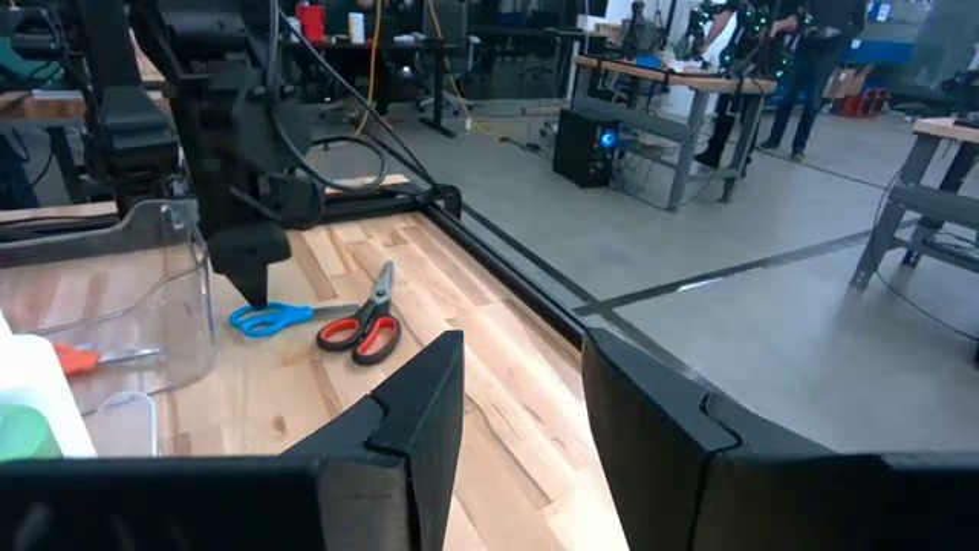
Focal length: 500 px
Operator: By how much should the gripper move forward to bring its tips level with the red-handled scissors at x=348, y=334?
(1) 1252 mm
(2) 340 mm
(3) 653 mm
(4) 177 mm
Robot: (2)
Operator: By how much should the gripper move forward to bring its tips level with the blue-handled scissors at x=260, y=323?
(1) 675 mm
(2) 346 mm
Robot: (2)
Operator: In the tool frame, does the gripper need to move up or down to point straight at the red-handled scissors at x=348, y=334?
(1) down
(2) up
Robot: (1)
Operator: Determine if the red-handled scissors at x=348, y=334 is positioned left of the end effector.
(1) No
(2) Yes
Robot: (2)
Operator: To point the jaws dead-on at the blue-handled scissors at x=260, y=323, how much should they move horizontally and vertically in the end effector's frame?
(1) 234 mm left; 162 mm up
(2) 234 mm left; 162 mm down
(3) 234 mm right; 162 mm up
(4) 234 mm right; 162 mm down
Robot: (2)
